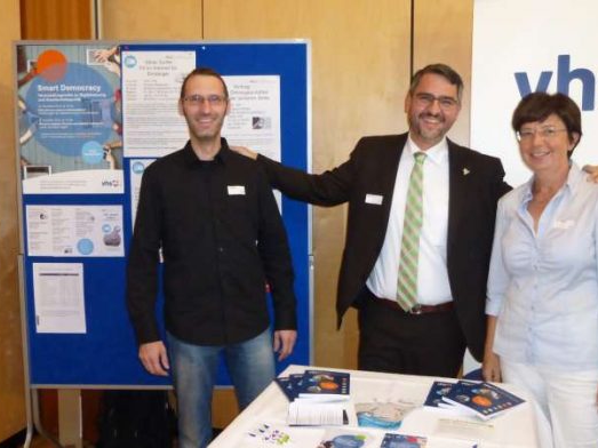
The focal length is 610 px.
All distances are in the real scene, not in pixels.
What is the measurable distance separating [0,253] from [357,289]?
1893mm

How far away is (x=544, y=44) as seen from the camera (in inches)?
97.1

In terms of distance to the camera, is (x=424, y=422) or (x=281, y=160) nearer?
(x=424, y=422)

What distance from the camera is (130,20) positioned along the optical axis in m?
3.27

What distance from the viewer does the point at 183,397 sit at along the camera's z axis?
2119 mm

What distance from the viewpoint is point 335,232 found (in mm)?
3168

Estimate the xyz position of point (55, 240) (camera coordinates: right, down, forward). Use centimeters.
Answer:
(-107, 7, 269)

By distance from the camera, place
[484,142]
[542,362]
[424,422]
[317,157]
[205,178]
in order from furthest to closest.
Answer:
[317,157]
[484,142]
[205,178]
[542,362]
[424,422]

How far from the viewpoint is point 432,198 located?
2.14m

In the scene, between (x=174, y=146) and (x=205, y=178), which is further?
(x=174, y=146)

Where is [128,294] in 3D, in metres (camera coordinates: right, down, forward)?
(-0.59, 0.24, 2.11)

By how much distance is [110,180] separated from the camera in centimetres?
266

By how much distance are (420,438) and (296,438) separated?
0.27m

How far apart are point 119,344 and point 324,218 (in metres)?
1.18

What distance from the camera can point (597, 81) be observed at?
2.44 meters

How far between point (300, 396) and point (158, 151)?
4.84 feet

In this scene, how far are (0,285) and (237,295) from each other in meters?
1.56

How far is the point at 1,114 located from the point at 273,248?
1.68 meters

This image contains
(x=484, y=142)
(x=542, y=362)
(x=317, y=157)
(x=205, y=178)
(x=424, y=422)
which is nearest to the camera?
(x=424, y=422)

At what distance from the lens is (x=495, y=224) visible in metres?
2.05

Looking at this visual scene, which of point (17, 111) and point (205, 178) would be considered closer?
point (205, 178)

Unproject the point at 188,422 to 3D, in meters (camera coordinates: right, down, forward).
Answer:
(-0.39, 0.69, 2.13)

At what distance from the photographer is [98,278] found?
8.90ft
